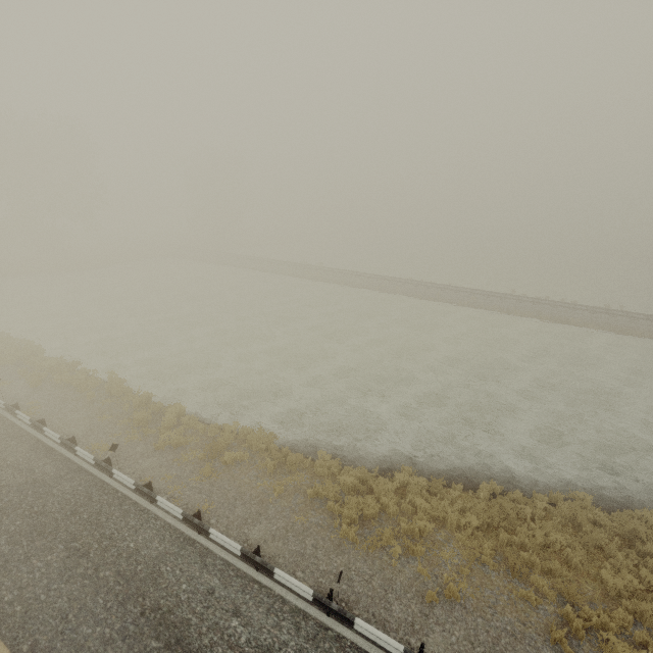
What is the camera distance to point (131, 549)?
8.55 m

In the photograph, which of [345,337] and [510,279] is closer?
[345,337]

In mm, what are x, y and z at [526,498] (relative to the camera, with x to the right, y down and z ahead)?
(6294, 5397, 10250)

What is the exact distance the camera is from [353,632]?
716 cm

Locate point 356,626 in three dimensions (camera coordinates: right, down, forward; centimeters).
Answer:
(62, 617, 671)

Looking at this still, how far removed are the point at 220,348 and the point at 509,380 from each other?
1806cm

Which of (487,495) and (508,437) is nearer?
(487,495)

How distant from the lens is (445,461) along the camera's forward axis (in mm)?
12633

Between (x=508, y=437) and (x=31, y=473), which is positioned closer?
(x=31, y=473)

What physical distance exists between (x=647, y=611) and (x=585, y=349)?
66.4 ft

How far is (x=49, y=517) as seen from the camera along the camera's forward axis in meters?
9.26

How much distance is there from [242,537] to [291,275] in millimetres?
34023

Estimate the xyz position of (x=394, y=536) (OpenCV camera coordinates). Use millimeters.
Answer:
(1956, 6046, 9414)

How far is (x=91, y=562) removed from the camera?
818 cm

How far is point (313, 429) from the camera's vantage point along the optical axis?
46.7 ft

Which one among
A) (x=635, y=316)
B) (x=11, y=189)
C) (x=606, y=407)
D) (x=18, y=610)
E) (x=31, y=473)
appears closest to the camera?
(x=18, y=610)

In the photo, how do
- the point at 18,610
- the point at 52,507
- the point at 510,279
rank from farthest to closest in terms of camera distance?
1. the point at 510,279
2. the point at 52,507
3. the point at 18,610

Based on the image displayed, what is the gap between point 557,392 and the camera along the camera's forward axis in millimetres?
18000

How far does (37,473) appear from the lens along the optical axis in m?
10.7

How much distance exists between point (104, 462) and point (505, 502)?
12725 millimetres

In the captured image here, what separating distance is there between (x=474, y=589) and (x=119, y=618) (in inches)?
327

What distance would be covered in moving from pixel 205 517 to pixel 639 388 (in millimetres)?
23511

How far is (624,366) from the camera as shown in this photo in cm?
2131
